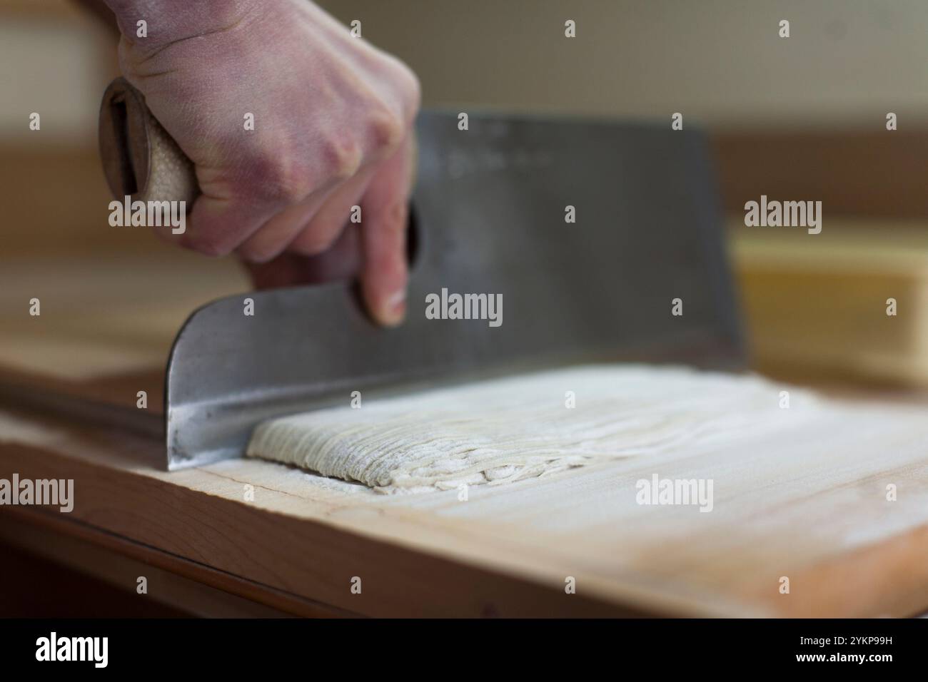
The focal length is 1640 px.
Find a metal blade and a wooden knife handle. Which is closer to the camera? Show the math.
Metal blade: at (485, 252), depth ≈ 66.3 cm
Wooden knife handle: at (141, 150), depth ≈ 55.6 cm
Depths: 55.6 < 66.3
Closer to the camera: wooden knife handle
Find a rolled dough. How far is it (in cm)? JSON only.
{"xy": [530, 425], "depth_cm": 57.3}
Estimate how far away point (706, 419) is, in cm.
59.7
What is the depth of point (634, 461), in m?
0.56
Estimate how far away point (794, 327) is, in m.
0.81
